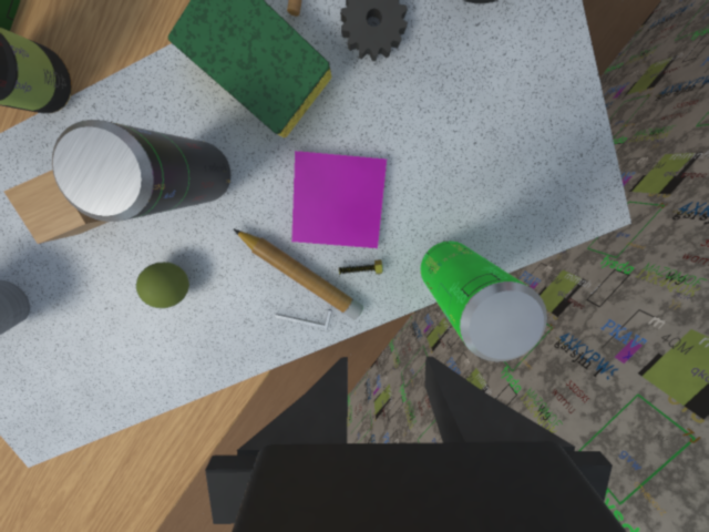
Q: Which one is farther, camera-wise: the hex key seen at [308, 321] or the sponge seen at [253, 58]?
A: The hex key
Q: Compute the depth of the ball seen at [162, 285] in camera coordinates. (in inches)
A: 11.6 in
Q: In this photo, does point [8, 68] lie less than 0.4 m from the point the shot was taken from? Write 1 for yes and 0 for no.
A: 1
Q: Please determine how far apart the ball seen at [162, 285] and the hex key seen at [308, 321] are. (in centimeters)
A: 13.5 cm
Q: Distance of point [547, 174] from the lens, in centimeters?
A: 31.4 cm
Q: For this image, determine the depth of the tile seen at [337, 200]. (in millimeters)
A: 308 mm
